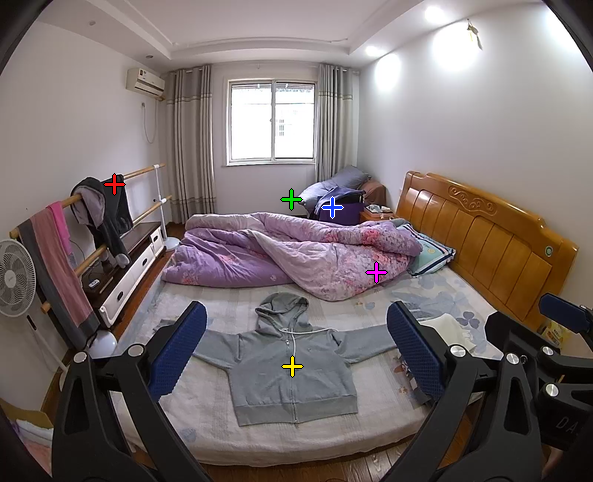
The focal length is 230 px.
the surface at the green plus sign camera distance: 3.66 m.
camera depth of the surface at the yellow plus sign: 0.79 m.
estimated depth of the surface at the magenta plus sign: 1.24 m.
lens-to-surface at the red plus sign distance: 1.51 m.
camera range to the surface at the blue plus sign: 2.66 m.
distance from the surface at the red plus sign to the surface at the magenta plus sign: 2.23 m.
